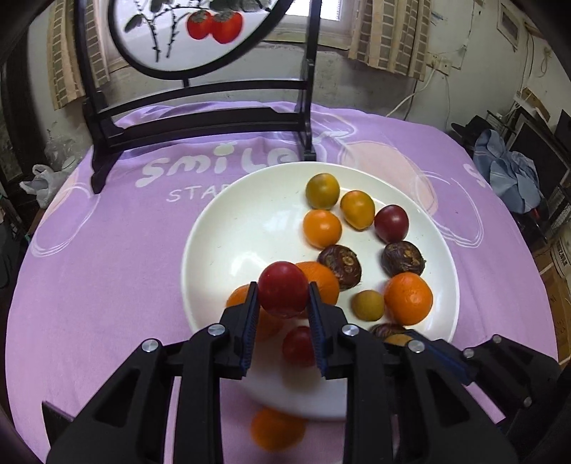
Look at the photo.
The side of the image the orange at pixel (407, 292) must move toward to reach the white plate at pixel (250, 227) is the left.
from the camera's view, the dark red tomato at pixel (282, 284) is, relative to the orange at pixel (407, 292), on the left.
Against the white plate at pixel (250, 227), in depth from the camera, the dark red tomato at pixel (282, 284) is closer.
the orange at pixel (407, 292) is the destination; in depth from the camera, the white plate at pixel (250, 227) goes closer
